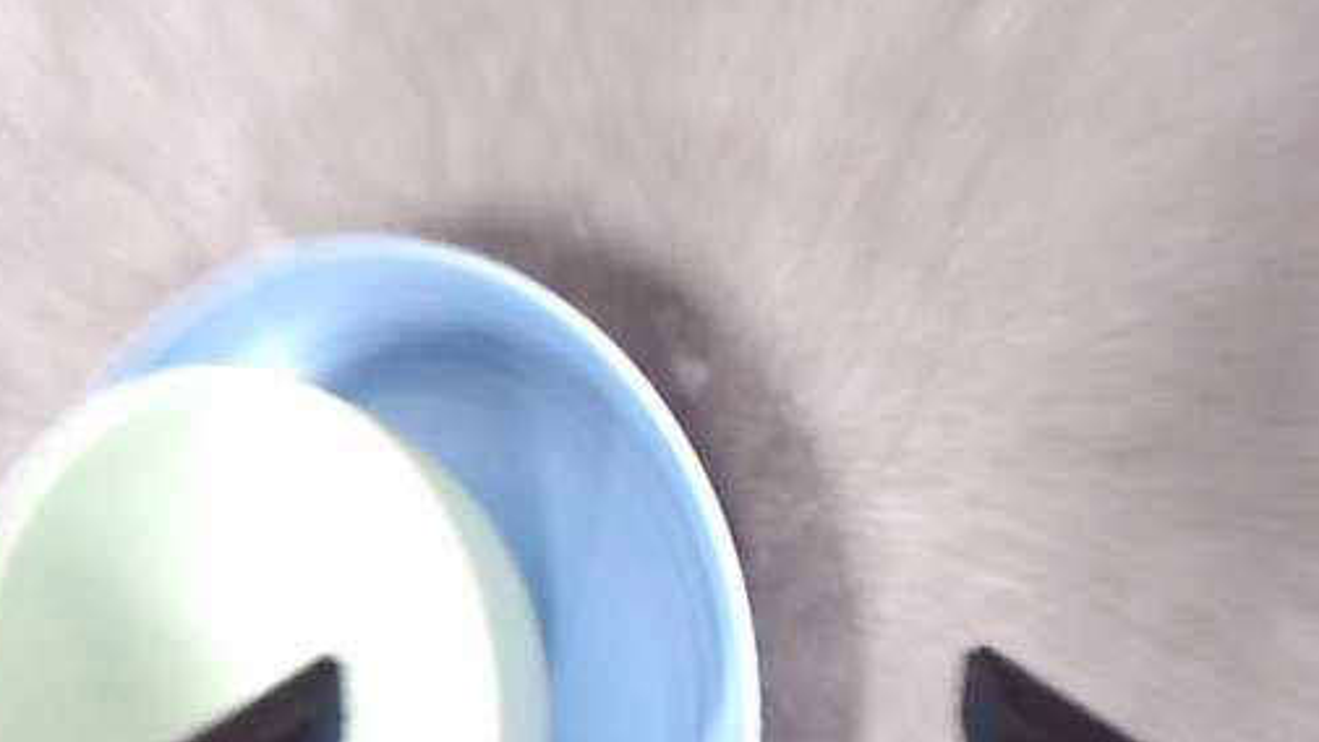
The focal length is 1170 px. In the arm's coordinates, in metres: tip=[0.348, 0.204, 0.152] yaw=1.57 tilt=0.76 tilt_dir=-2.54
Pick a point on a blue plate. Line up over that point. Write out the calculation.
Blue plate: at (458, 351)
Where the gripper would land: (940, 689)
Offset right in the picture ≈ -0.104 m
Offset up in the picture ≈ 0.076 m
Picture right, in the arm's axes = (cos(yaw), sin(yaw)) = (cos(1.57), sin(1.57)) = (0.001, 1.000)
Picture up, in the arm's axes = (-sin(yaw), cos(yaw)) = (-1.000, 0.001)
Move = offset right * picture right + offset up * picture up = -0.104 * (0.001, 1.000) + 0.076 * (-1.000, 0.001) = (-0.076, -0.104) m
Goal = tip + move = (0.348, 0.204) + (-0.076, -0.104) = (0.272, 0.100) m
Distance to move = sqrt((-0.076)^2 + (-0.104)^2) = 0.129 m
Lined up before the move (within 0.02 m)? 0.129 >= 0.02, so no
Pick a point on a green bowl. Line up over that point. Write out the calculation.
Green bowl: at (215, 526)
Where the gripper would land: (940, 689)
Offset right in the picture ≈ -0.161 m
Offset up in the picture ≈ 0.036 m
Picture right, in the arm's axes = (cos(yaw), sin(yaw)) = (cos(1.57), sin(1.57)) = (0.001, 1.000)
Picture up, in the arm's axes = (-sin(yaw), cos(yaw)) = (-1.000, 0.001)
Move = offset right * picture right + offset up * picture up = -0.161 * (0.001, 1.000) + 0.036 * (-1.000, 0.001) = (-0.036, -0.161) m
Goal = tip + move = (0.348, 0.204) + (-0.036, -0.161) = (0.312, 0.043) m
Distance to move = sqrt((-0.036)^2 + (-0.161)^2) = 0.165 m
Lined up before the move (within 0.02 m)? 0.165 >= 0.02, so no
